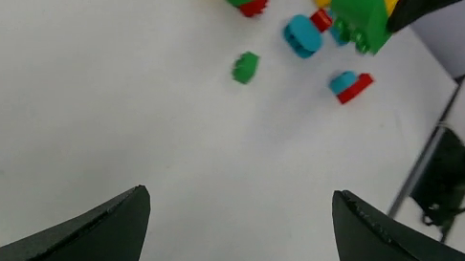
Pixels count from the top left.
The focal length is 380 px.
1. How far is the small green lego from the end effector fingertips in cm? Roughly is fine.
37
